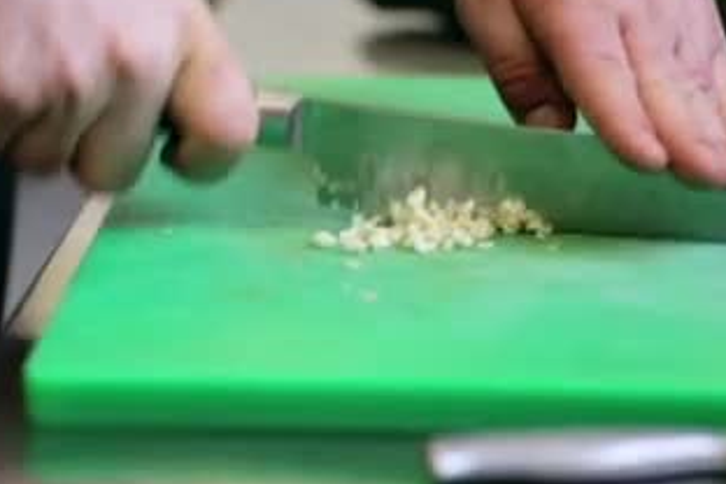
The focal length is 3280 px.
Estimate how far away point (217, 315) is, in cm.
132.7
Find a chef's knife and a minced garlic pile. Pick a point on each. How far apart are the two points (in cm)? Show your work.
Chef's knife: at (496, 171), depth ≈ 143.9 cm
Minced garlic pile: at (436, 226), depth ≈ 141.5 cm
Gap in the image plane ≈ 3.6 cm
Depth gap = 143.9 - 141.5 = 2.4 cm
Straight-line distance = √(gap in the image plane² + depth gap²) = √(3.6² + 2.4²) = 4.3 cm
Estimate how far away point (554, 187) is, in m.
1.437
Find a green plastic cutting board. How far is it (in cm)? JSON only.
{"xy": [564, 303], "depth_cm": 134.4}
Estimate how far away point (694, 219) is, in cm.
142.5
